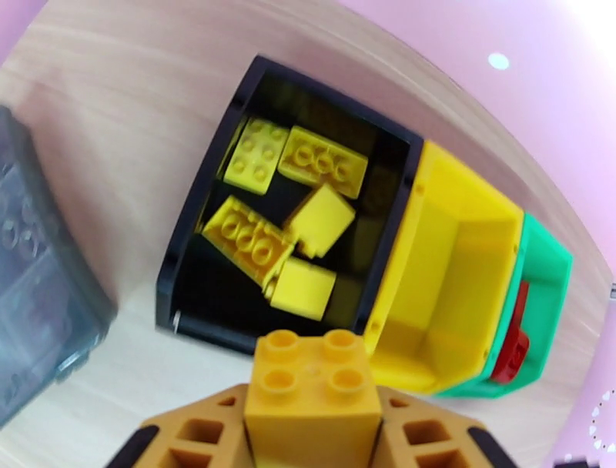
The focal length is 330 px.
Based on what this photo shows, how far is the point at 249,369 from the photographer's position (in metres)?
0.244

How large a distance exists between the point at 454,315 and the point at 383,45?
0.269 m

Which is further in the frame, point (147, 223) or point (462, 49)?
point (462, 49)

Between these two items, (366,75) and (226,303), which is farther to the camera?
(366,75)

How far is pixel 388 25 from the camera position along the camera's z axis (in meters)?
0.267

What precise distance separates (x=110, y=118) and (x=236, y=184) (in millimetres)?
124

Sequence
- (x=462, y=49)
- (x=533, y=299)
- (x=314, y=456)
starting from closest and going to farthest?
(x=314, y=456)
(x=462, y=49)
(x=533, y=299)

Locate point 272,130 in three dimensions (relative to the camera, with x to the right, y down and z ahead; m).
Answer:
(-0.027, -0.078, 0.220)

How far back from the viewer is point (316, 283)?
221mm

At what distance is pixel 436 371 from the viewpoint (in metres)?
0.253

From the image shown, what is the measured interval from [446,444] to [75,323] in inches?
7.91

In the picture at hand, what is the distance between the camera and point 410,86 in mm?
283

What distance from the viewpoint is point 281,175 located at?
245 mm

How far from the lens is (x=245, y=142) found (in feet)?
0.706

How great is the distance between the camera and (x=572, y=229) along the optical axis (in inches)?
15.05

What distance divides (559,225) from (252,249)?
17.14 inches

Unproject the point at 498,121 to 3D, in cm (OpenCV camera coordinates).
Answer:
(22.9, -14.6, 32.3)

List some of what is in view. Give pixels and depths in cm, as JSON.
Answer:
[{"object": "yellow bin", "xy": [454, 261], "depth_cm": 28.7}, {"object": "black bin", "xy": [185, 255], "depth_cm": 16.1}, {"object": "green bin", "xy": [551, 266], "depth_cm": 28.2}, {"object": "yellow brick", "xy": [313, 385], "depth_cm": 7.1}]
